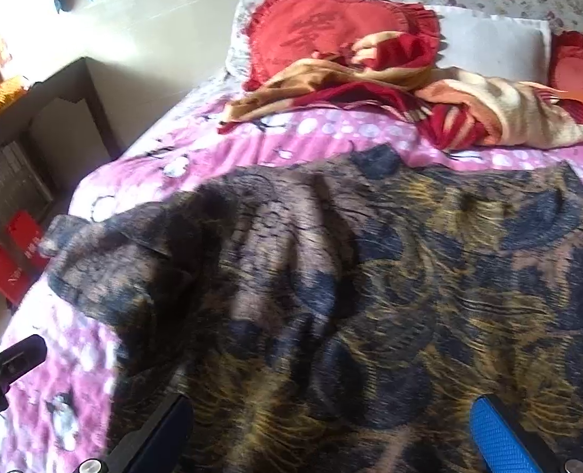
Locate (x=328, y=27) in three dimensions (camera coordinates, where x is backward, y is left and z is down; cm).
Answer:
(-59.9, -6.2, -45.3)

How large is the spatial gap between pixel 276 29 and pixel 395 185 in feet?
2.14

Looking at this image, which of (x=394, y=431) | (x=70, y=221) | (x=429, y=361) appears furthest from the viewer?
(x=70, y=221)

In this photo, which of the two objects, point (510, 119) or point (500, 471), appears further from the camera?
point (510, 119)

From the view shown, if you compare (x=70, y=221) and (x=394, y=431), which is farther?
(x=70, y=221)

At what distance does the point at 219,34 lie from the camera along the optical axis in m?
1.10

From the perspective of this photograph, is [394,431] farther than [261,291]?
No

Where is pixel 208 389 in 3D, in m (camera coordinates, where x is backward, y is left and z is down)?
(-0.184, 0.054, 0.092)

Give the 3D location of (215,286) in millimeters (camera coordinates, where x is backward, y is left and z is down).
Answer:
(-231, 55, 34)

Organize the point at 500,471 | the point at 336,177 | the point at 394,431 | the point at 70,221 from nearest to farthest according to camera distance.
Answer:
the point at 500,471 < the point at 394,431 < the point at 336,177 < the point at 70,221

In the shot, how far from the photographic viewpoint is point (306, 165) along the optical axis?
0.25 m

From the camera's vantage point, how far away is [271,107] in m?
0.34

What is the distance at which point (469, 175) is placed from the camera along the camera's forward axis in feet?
0.70

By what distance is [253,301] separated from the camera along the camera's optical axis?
209 mm

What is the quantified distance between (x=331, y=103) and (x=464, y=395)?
0.941 feet

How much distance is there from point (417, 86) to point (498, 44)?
0.43 metres

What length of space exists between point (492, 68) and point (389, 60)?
389 millimetres

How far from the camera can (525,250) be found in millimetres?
177

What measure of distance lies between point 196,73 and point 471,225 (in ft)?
4.48

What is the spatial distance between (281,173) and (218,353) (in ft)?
0.42

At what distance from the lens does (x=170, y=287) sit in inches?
8.63

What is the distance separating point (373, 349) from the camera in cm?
18.9

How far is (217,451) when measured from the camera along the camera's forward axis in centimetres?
16.0
